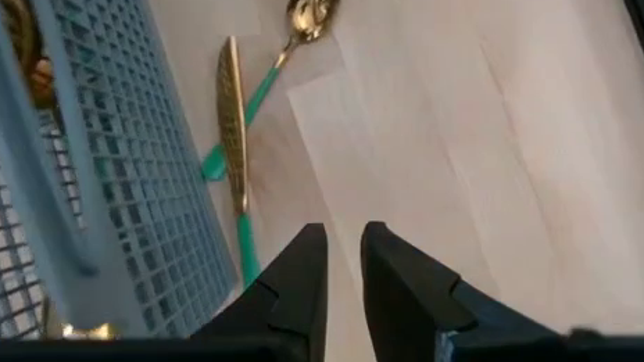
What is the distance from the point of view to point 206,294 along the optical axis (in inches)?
10.41

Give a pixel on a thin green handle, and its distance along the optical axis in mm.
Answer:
(261, 92), 332 mm

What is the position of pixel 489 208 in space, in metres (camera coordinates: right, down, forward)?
(0.118, 0.019, 0.328)

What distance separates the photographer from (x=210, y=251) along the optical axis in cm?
29.5

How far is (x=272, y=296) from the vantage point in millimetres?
69

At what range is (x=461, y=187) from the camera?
328 mm

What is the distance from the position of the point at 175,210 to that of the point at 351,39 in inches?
6.91

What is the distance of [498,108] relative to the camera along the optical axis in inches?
12.84

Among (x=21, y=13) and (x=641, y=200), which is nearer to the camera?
(x=21, y=13)

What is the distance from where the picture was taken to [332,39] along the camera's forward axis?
1.083ft

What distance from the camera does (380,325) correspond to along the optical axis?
0.089 metres

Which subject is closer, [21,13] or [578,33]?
[21,13]

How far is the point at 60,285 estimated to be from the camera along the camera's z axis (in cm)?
14.2

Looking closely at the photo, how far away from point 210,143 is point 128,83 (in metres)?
0.099

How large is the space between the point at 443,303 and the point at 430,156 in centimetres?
26.9

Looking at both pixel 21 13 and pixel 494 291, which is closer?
pixel 21 13

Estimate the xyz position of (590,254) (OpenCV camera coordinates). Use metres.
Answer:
(0.186, 0.051, 0.325)

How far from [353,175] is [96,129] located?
0.610 feet
